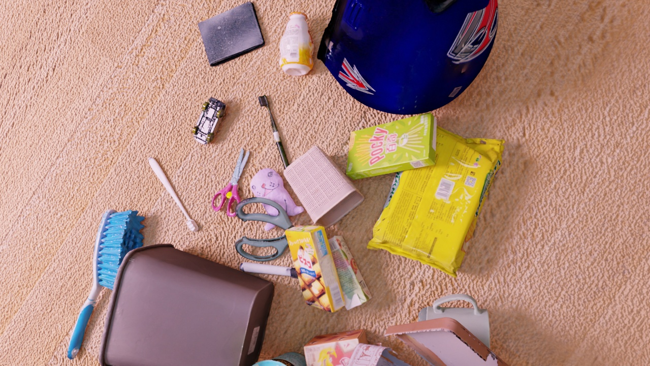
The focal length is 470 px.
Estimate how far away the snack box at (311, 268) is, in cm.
78.4
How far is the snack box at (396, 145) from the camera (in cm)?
77.6
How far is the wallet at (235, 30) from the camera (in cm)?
91.5
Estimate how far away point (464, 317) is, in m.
0.692
